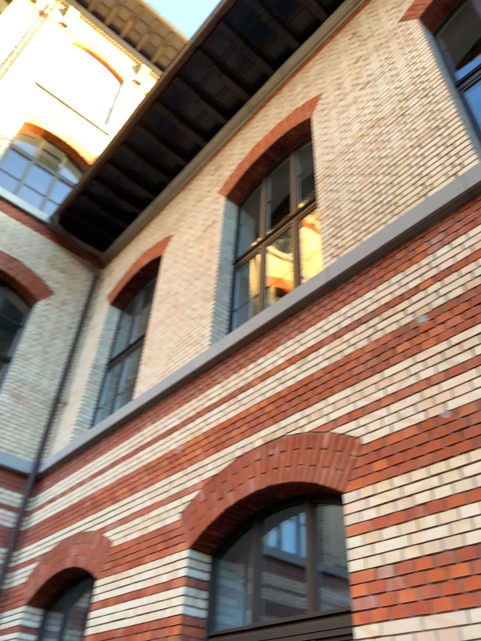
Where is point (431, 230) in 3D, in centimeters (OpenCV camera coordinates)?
(144, -63, 403)

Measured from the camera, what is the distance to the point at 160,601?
172 inches

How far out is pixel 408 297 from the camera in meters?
3.90

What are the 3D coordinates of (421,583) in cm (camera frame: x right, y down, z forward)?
(96, 143, 283)

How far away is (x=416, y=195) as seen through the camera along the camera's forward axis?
4.39m

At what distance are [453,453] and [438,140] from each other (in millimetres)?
2682

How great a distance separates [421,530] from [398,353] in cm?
120

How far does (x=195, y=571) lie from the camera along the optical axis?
4523 millimetres

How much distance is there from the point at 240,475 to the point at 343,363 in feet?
4.12

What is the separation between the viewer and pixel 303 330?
15.4 feet

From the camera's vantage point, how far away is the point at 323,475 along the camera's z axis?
371cm

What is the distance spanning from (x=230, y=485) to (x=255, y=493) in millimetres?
281

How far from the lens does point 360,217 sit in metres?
4.79

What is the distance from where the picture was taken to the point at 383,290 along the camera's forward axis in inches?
163

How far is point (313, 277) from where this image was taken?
192 inches

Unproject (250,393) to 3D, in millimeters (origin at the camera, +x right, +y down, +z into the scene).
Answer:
(100, 712, 4824)
